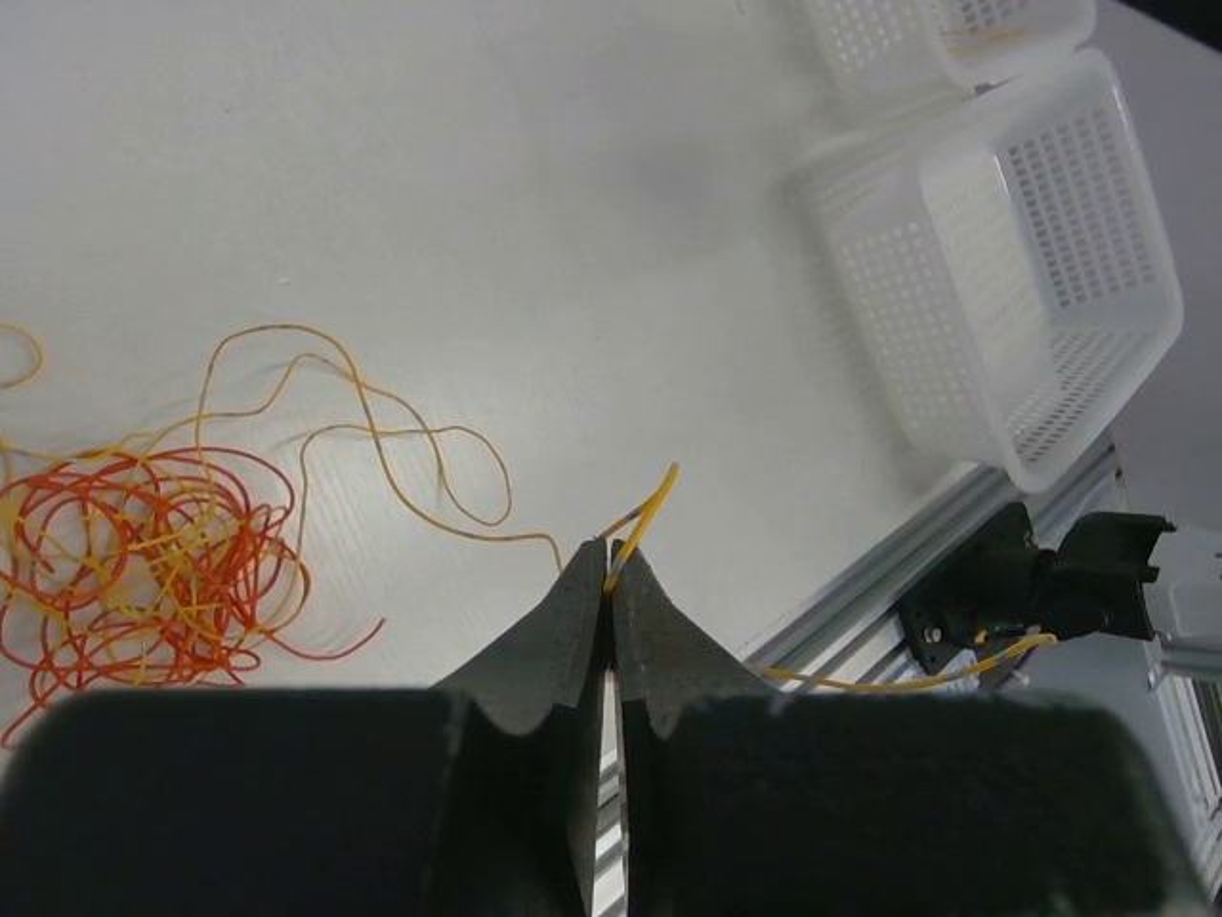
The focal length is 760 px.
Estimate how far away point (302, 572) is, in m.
0.36
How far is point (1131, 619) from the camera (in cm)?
50.8
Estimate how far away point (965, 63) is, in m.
0.51
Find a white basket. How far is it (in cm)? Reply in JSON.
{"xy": [1007, 272], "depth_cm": 69.2}
